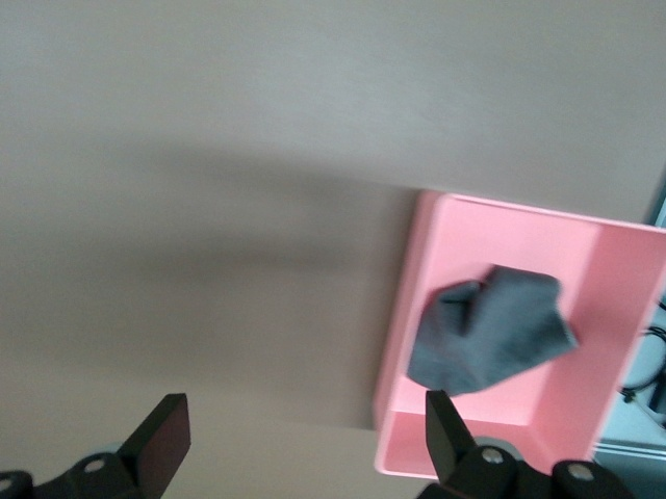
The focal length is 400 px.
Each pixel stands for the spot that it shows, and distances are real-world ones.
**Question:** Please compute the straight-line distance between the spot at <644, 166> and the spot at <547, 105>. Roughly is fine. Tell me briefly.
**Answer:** Estimated: 6 inches.

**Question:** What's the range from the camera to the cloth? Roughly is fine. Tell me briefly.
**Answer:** Estimated at 19 inches.

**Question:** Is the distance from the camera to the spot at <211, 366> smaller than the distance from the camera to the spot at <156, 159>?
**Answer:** Nope

